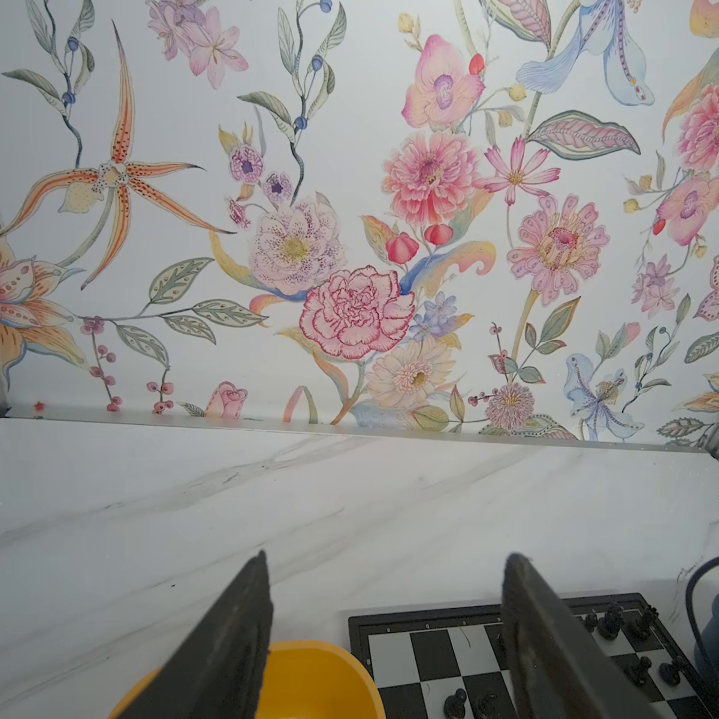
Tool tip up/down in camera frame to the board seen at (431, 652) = down
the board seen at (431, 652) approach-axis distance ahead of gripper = 13.3 cm
